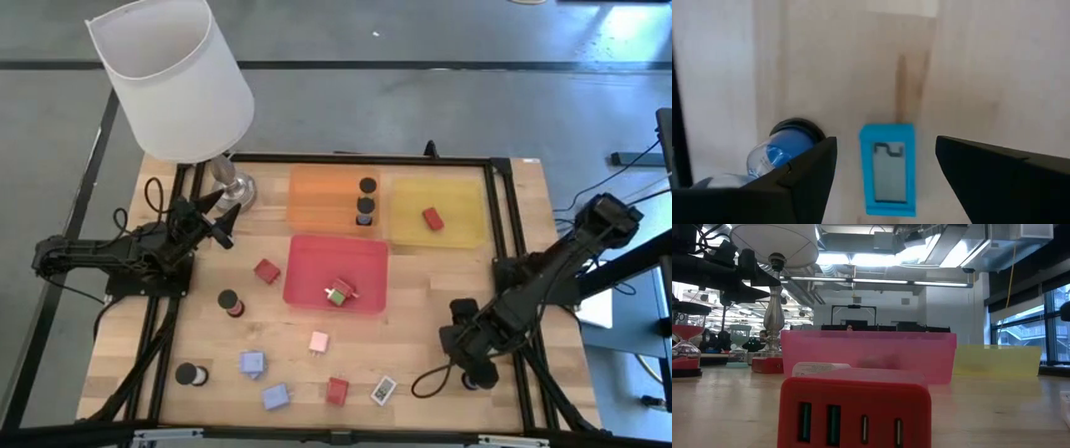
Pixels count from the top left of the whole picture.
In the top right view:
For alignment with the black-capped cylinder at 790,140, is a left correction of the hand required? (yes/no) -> Yes
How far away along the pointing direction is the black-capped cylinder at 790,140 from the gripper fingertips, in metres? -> About 0.015 metres
